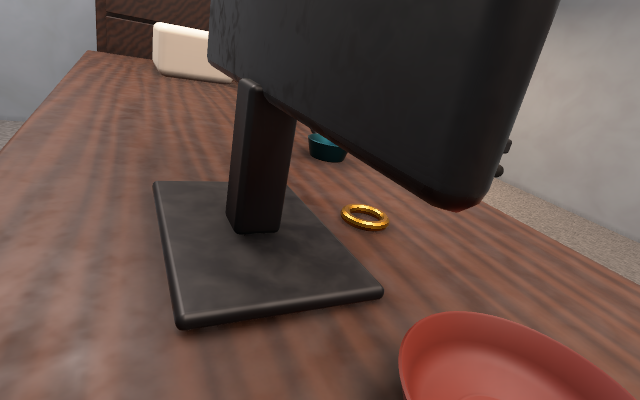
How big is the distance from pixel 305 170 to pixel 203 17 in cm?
193.4

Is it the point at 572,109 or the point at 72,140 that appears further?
the point at 572,109

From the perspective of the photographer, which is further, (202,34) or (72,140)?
(202,34)

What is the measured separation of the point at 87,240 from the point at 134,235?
48 millimetres

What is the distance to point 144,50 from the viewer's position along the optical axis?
7.300 feet

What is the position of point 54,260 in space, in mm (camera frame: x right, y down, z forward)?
(-269, 61, 380)

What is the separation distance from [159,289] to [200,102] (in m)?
1.053

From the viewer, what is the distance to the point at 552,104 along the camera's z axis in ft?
12.196

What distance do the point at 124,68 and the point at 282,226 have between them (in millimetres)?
1606

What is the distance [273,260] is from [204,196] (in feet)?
0.606

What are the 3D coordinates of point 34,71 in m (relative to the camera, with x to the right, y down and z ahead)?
(-2.257, -1.016, 2.968)

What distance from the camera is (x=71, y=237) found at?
42.3 centimetres

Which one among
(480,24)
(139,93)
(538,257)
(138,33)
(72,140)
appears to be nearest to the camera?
(480,24)

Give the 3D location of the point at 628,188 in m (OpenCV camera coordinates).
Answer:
(2.599, -0.097, 3.163)

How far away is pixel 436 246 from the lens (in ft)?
1.893

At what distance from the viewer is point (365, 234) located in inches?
22.43

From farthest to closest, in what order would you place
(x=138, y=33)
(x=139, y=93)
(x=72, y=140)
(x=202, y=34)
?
1. (x=138, y=33)
2. (x=202, y=34)
3. (x=139, y=93)
4. (x=72, y=140)

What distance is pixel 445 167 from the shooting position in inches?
6.82

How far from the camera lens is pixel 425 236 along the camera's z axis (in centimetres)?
60.4

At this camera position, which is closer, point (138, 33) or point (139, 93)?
point (139, 93)

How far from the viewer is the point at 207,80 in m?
1.772

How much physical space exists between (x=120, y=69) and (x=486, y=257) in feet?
5.613

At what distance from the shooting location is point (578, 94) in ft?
11.497
